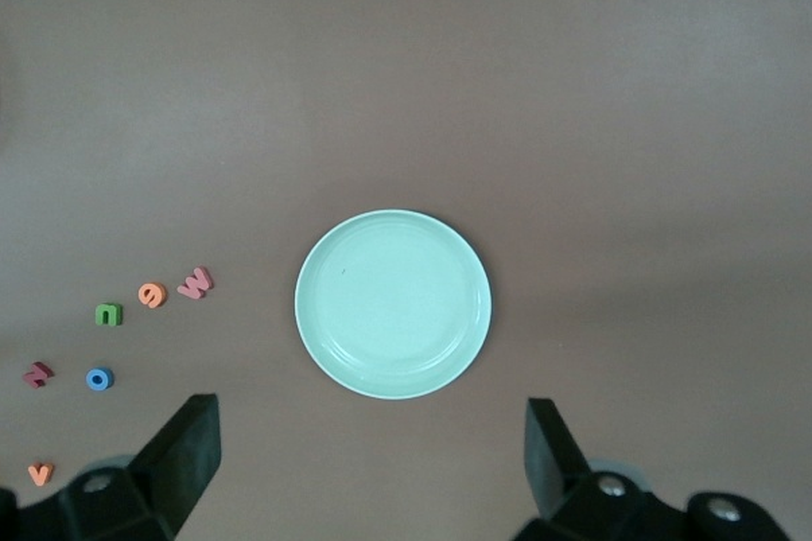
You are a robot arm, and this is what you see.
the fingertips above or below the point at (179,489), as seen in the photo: above
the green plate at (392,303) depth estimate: 54.6cm
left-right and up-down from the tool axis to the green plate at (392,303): 0.5cm left and 7.2cm down
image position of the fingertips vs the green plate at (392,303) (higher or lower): lower
